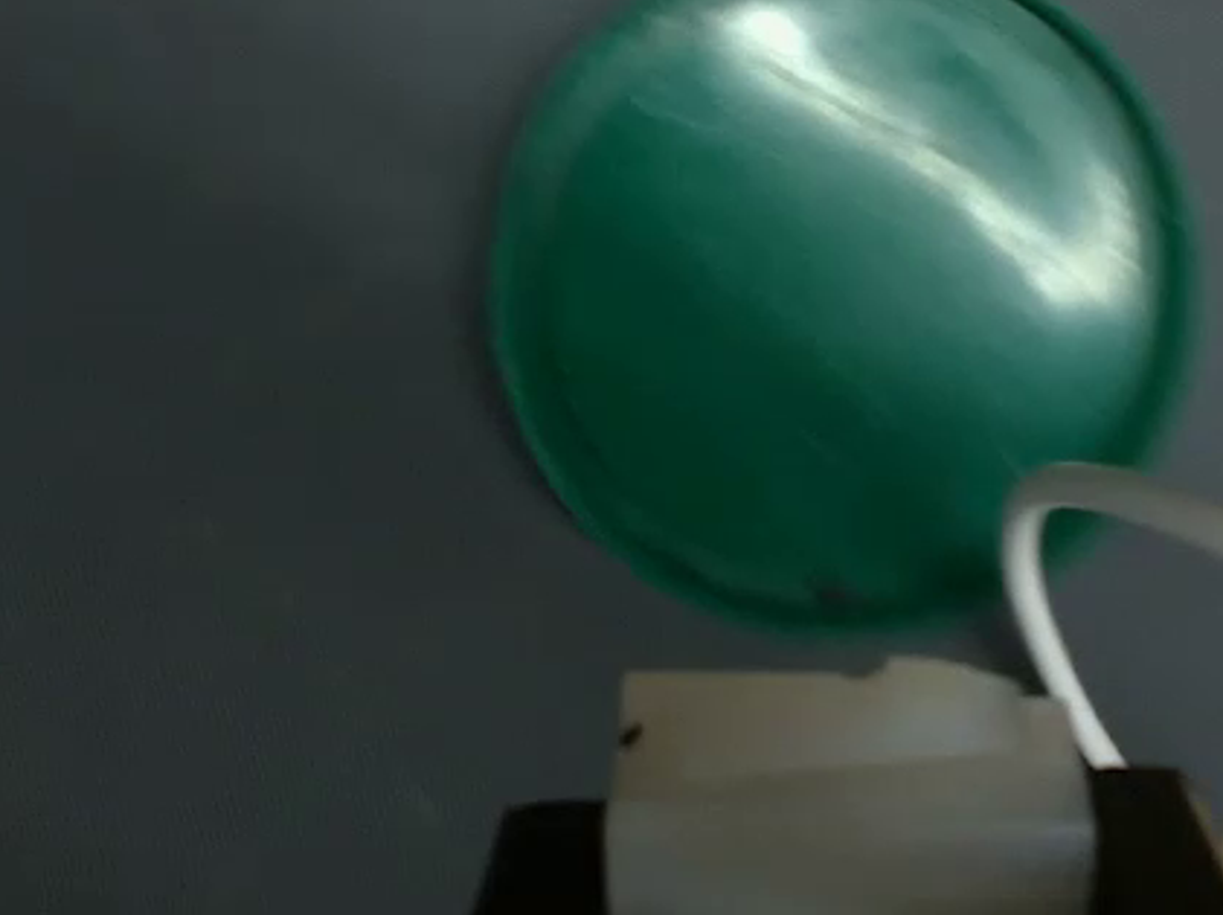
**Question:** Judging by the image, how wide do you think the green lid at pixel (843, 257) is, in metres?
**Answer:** about 0.087 m

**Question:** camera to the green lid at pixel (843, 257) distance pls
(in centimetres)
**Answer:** about 22.3 cm

